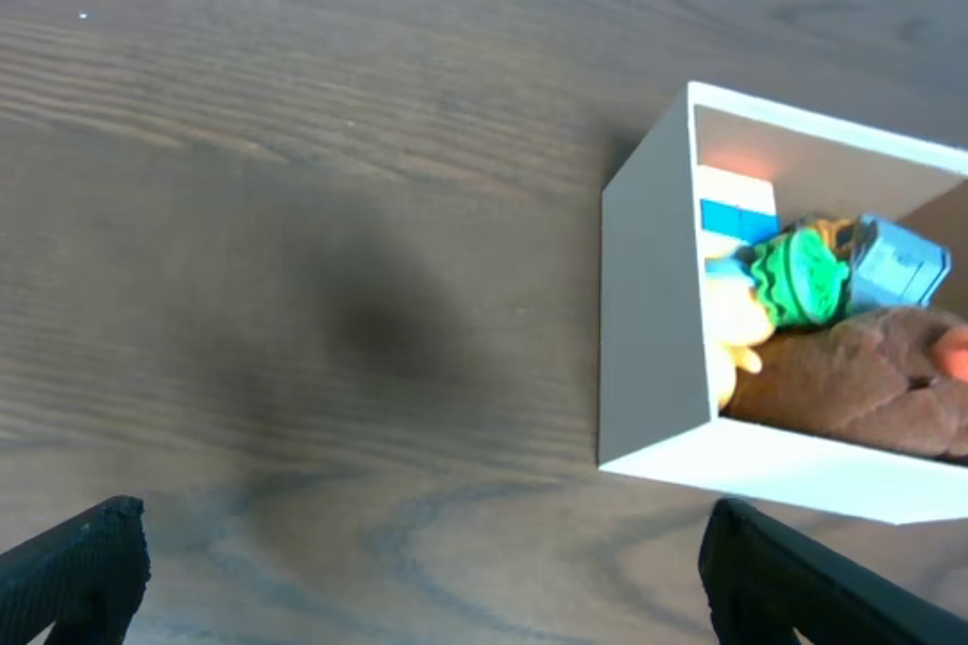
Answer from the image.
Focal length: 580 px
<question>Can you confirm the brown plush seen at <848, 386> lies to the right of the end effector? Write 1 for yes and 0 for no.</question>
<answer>1</answer>
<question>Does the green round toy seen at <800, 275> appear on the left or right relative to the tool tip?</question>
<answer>Right</answer>
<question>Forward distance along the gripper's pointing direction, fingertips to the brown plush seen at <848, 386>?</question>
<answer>Approx. 0.149 m</answer>
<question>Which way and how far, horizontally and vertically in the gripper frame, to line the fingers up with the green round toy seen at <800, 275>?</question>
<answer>0.198 m right and 0.036 m down</answer>
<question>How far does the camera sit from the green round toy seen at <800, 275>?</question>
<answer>Approx. 0.298 m</answer>
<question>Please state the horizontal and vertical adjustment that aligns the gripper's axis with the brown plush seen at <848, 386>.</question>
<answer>0.194 m right and 0.066 m down</answer>
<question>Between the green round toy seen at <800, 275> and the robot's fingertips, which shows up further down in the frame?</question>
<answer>The robot's fingertips</answer>
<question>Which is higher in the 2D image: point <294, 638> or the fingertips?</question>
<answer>The fingertips</answer>
